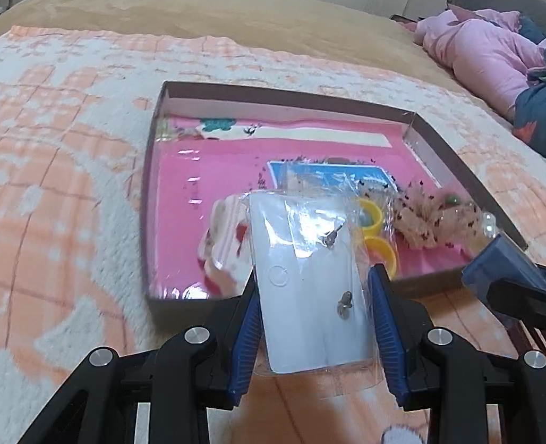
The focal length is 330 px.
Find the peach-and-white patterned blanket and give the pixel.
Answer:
[25,186]

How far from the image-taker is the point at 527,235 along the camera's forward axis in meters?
0.297

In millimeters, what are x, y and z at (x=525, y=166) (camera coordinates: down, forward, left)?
(-90, 442, -438)

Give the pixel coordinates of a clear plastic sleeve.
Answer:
(311, 282)

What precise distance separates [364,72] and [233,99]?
0.355m

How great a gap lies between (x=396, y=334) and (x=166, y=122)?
0.922 ft

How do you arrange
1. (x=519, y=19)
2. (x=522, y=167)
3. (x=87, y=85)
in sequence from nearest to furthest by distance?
(x=87, y=85), (x=522, y=167), (x=519, y=19)

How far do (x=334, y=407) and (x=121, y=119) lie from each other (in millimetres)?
292

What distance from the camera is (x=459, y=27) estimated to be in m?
0.771

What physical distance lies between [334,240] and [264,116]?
244 millimetres

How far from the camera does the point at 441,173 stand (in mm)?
332

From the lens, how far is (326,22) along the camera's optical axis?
0.907 m

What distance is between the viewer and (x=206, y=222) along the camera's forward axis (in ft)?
0.736

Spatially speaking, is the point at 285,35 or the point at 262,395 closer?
the point at 262,395

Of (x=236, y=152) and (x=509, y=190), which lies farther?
(x=509, y=190)

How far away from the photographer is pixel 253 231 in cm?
11.1

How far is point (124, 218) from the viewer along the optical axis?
0.683 feet

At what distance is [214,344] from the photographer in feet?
0.263

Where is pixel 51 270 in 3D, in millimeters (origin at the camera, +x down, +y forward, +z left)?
(32, 165, 136)
